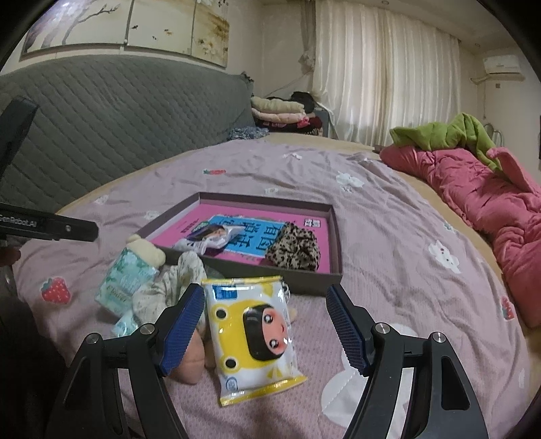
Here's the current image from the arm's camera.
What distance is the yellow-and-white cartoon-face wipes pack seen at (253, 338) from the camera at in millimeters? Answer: 160
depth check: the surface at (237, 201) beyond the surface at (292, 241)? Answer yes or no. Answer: Yes.
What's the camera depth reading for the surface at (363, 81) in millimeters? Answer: 1966
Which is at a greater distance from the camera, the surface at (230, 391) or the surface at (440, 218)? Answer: surface at (440, 218)
